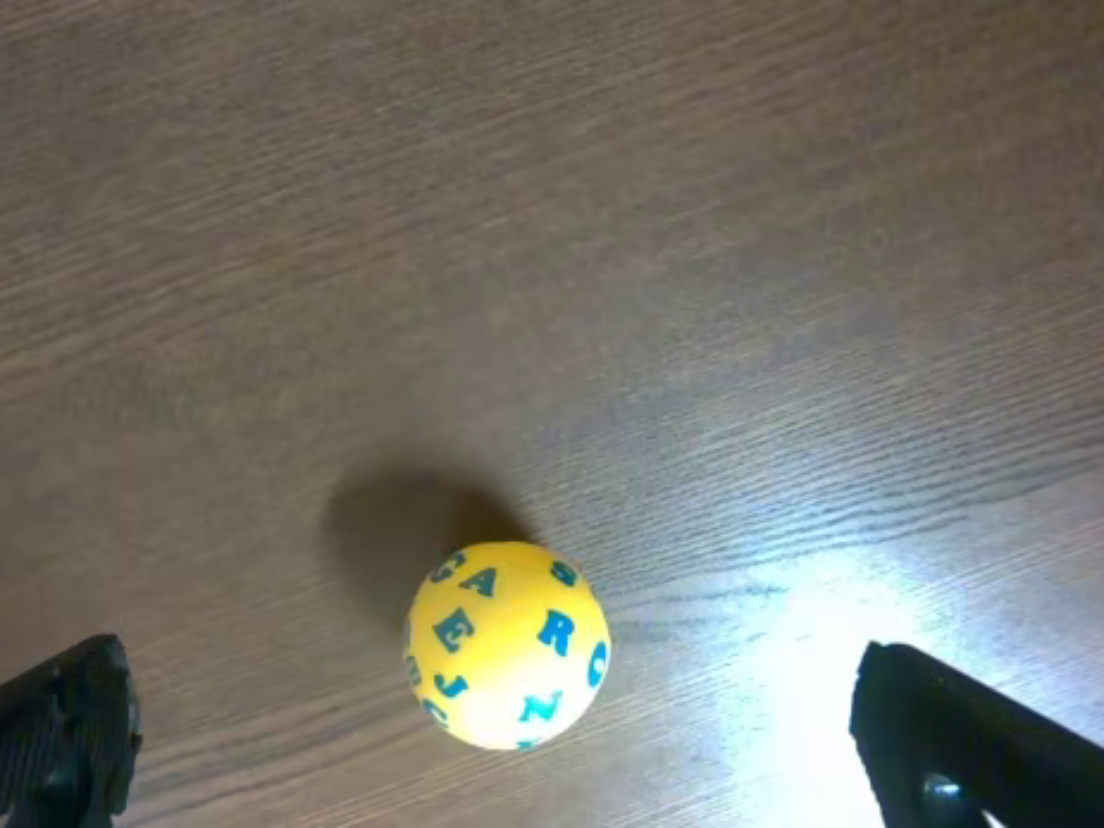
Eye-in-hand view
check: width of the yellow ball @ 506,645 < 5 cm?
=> no
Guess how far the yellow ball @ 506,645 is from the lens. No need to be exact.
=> Close to 23 cm.
